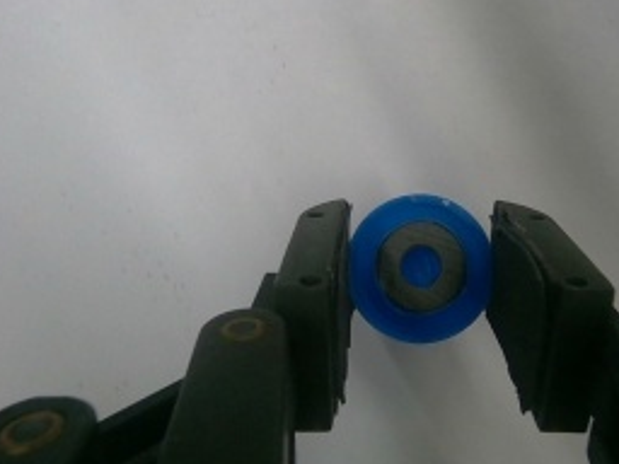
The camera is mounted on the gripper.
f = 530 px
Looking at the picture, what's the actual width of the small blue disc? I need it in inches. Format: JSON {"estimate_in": 0.9}
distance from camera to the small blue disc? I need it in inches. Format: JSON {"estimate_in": 3.5}
